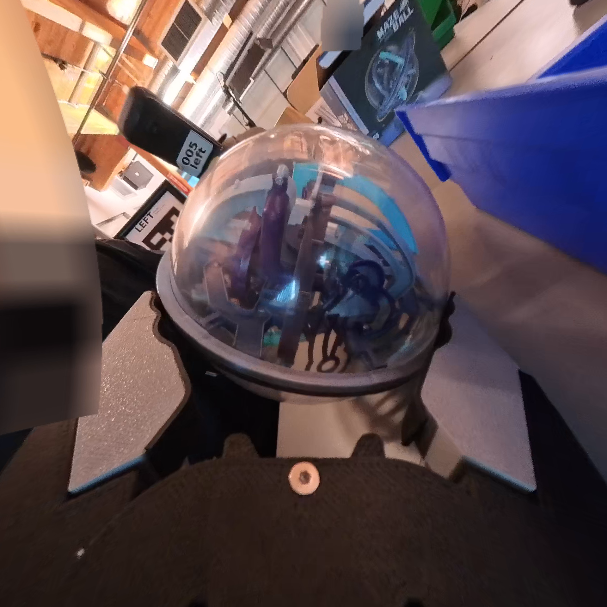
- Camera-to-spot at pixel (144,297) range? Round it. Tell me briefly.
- Looks like 0.11 metres.
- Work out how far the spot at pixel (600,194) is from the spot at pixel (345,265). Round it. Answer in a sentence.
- It comes to 0.08 metres.
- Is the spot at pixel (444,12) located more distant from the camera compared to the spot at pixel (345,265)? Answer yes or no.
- Yes
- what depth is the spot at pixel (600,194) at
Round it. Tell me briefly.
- Approximately 0.08 metres.
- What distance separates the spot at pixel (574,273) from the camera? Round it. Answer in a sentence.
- It's 0.13 metres away.
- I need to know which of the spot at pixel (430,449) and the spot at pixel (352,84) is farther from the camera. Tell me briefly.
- Looks like the spot at pixel (352,84).
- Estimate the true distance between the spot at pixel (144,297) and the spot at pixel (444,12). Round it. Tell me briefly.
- Looks like 1.12 metres.
